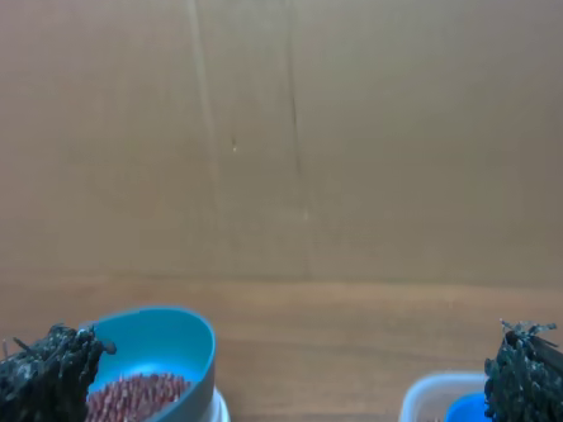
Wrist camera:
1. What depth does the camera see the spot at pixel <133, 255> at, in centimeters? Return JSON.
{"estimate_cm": 74.6}
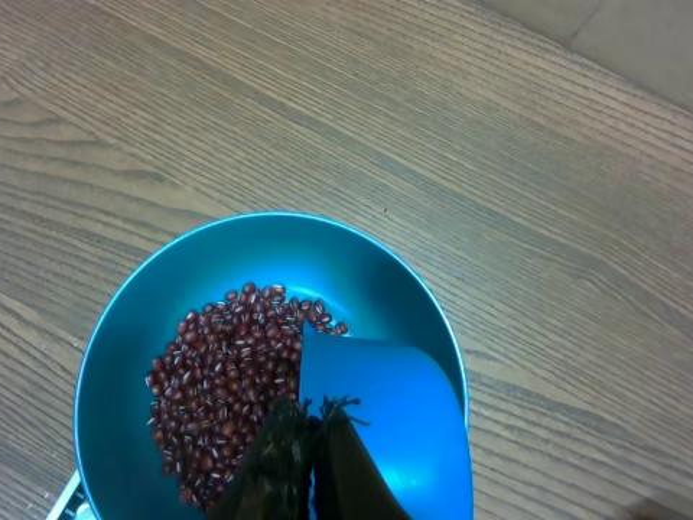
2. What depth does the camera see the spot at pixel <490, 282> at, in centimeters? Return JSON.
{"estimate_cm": 33.0}
